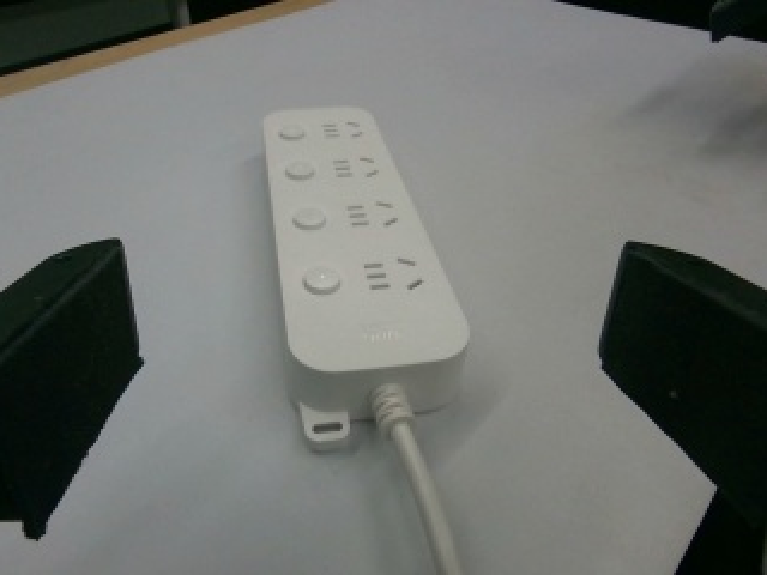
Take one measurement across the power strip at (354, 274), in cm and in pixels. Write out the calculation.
Physical span ≈ 6.5 cm
Endpoints: (281, 282), (439, 266)
Span in the image = √((439 − 281)² + (282 − 266)²) = 159 px
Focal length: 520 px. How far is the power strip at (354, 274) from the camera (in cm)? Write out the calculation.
Distance from the camera = focal length × physical span ÷ span in the image = 520 × 6.5 ÷ 159 = 21.3 cm
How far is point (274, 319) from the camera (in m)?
0.236
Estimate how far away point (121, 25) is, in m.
1.692
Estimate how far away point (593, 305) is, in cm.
24.3
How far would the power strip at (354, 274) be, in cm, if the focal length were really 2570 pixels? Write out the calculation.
Distance from the camera = focal length × physical span ÷ span in the image = 2570 × 6.5 ÷ 159 = 105.1 cm
